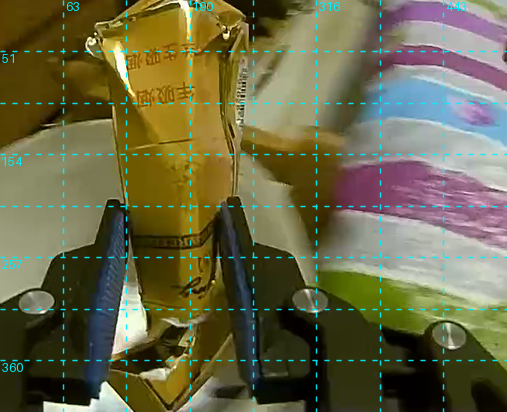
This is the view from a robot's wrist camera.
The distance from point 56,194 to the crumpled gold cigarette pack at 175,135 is 26.6 cm.
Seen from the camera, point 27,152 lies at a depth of 30.0 cm.
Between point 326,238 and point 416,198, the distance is 7.0 cm.
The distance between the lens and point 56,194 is 33.2 cm.
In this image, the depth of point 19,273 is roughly 33.5 cm.
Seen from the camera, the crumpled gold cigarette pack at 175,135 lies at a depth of 10.1 cm.
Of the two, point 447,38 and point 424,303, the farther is point 447,38.
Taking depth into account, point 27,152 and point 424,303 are 28.2 cm apart.
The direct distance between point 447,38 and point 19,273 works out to 49.3 cm.
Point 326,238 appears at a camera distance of 32.6 cm.
